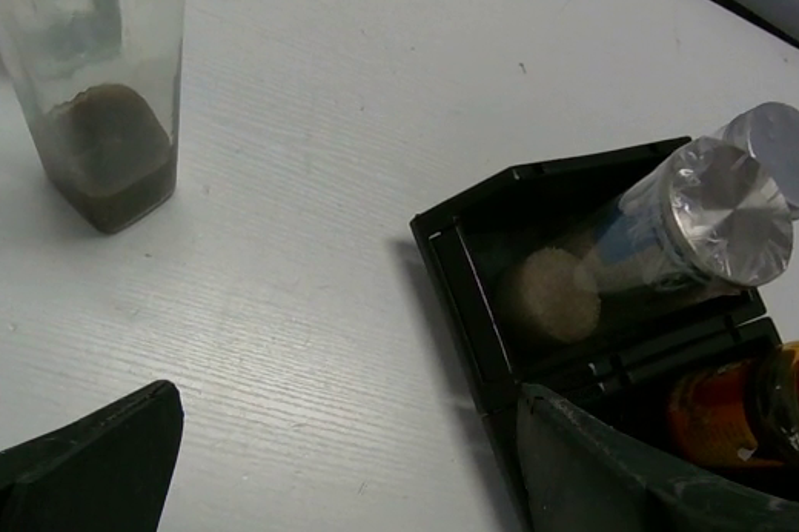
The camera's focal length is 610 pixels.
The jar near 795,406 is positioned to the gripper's right.
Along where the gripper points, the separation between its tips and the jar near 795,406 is 2.7 in.
